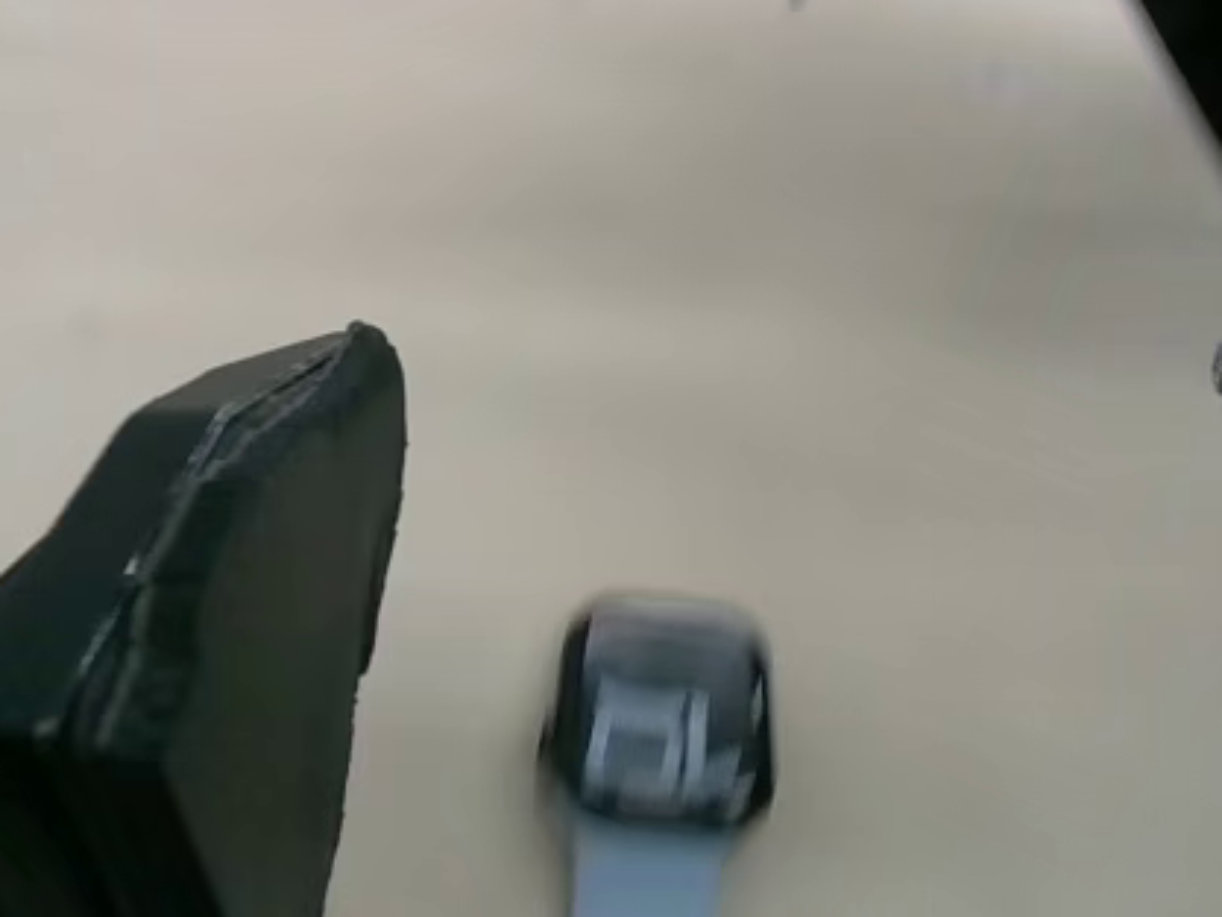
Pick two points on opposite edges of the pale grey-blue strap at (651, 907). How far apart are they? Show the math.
True size ≈ 2.1 cm
Edges: (571, 903), (714, 911)
Size in the image = √((714 - 571)² + (911 - 903)²) = 143 px
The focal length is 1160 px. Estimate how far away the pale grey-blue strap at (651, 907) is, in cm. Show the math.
Depth = focal length × true size / size in the image = 1160 × 2.1 / 143 = 17.0 cm
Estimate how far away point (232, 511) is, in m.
0.063
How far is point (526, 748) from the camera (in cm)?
18.6
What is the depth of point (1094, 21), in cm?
44.4
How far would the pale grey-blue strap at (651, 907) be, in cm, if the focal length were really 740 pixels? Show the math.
Depth = focal length × true size / size in the image = 740 × 2.1 / 143 = 10.9 cm
